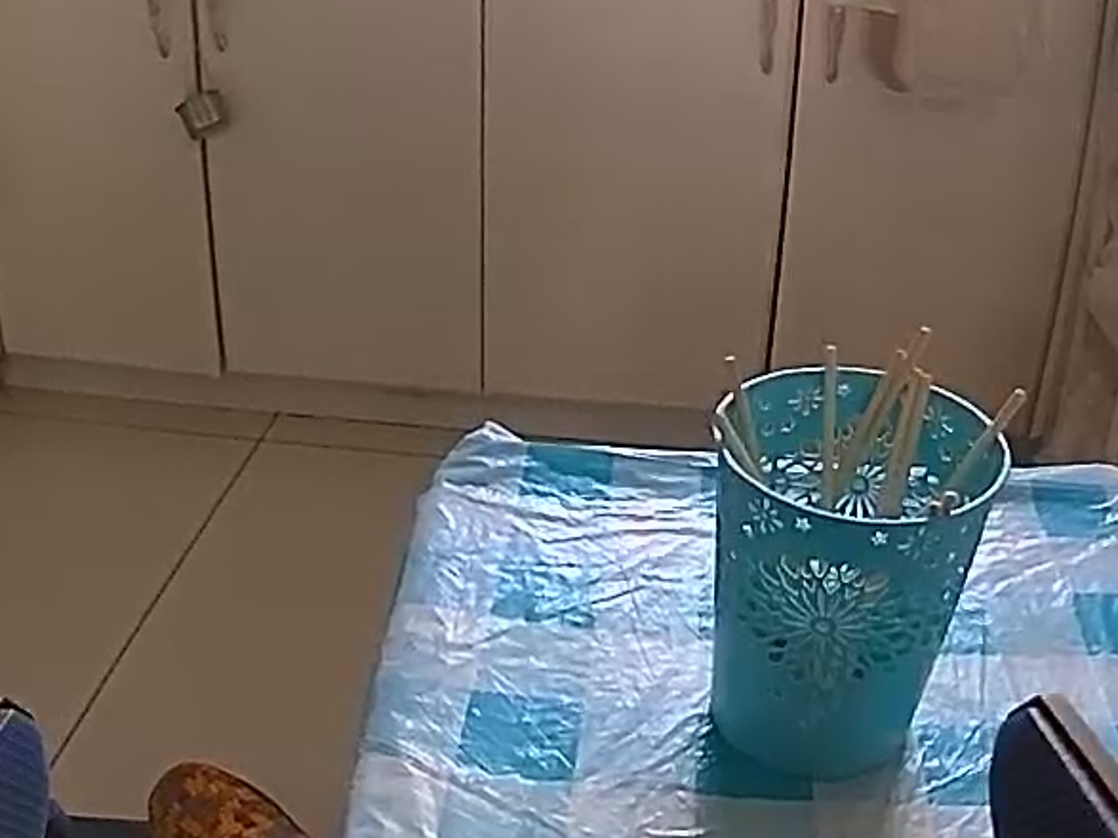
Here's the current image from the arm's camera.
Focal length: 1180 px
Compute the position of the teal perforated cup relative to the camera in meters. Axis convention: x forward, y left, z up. (0.454, -0.131, -0.084)
